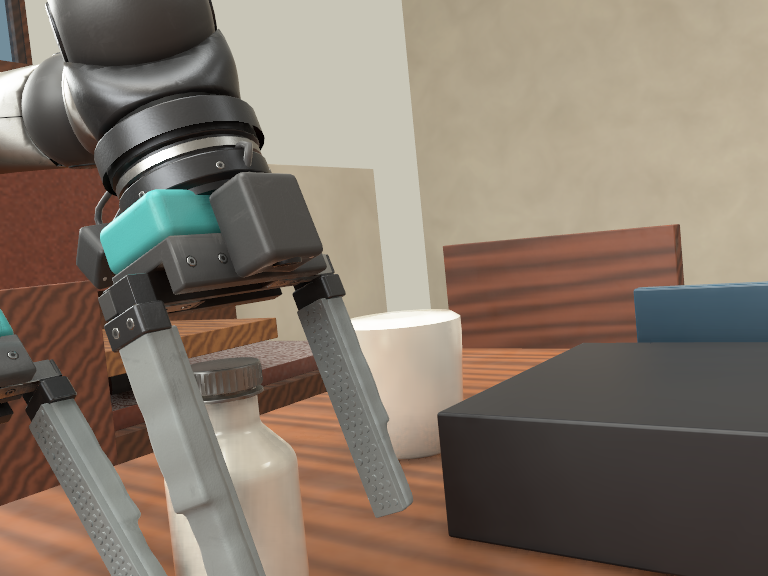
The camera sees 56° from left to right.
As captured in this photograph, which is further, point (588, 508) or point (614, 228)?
point (614, 228)

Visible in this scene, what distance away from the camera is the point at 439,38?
5880 millimetres

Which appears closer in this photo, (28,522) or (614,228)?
(28,522)

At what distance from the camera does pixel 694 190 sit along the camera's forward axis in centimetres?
491.0

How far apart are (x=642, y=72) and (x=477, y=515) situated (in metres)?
5.197

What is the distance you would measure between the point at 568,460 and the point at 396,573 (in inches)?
4.03

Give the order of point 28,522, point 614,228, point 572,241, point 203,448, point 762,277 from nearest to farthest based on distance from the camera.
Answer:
point 203,448
point 28,522
point 572,241
point 762,277
point 614,228

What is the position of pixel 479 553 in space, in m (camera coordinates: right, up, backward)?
(0.049, -0.137, -0.377)

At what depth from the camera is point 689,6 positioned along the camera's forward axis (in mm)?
4808

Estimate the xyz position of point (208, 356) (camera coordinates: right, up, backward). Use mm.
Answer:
(-620, -242, -2576)

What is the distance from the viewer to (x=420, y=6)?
594.8 centimetres

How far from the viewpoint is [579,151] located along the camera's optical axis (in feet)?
17.478

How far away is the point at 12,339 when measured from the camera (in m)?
0.308

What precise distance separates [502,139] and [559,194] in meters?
0.636

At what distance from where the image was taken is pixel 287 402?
217.0 centimetres

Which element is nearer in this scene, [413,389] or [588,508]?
[588,508]

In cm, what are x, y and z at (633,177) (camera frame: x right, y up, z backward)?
(175.4, 77.7, -512.8)

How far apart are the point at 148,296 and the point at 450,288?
107.8 cm

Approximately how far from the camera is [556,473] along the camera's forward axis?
360 mm

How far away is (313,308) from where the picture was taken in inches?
13.05

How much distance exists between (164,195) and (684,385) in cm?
29.4

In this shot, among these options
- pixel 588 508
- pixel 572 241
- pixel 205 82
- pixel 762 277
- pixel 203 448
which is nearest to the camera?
pixel 203 448

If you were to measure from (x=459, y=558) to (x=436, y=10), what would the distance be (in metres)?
5.997
